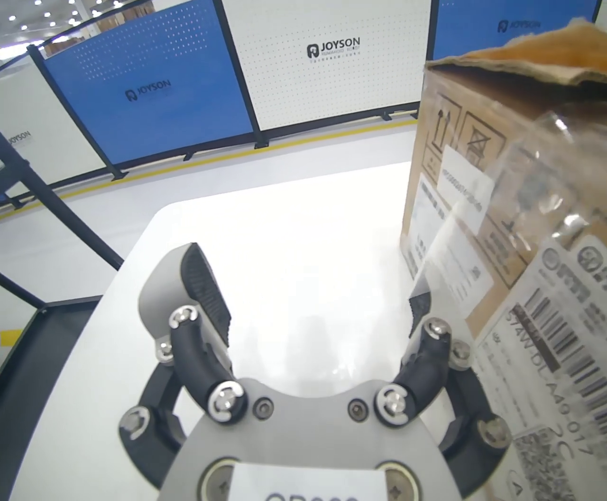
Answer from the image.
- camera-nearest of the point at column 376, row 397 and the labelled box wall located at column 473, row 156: the point at column 376, row 397
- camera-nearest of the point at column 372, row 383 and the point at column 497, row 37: the point at column 372, row 383
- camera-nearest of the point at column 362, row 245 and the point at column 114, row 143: the point at column 362, row 245
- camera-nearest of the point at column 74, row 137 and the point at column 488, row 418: the point at column 488, row 418
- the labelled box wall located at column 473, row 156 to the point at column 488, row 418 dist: 108 millimeters
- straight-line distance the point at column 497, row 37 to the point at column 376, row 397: 2701 millimeters
